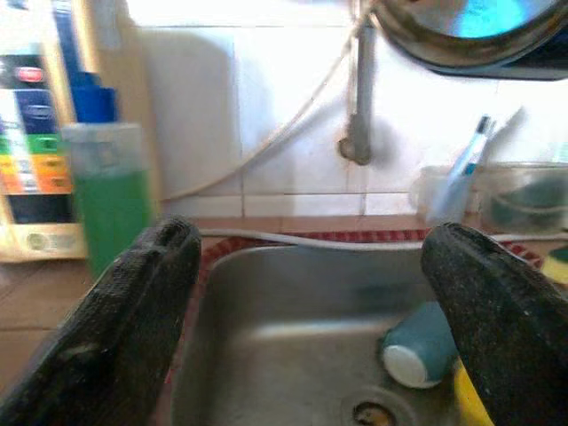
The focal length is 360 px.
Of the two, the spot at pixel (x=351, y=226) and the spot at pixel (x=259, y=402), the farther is the spot at pixel (x=351, y=226).
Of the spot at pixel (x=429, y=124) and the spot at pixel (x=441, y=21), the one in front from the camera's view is the spot at pixel (x=441, y=21).
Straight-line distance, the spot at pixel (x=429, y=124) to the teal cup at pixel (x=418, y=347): 32 cm.
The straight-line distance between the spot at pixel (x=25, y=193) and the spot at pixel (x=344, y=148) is 39 cm.
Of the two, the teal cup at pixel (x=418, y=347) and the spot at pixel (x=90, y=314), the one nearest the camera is the spot at pixel (x=90, y=314).
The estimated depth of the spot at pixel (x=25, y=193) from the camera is 35 cm.
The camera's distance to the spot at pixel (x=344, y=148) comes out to 52 cm.
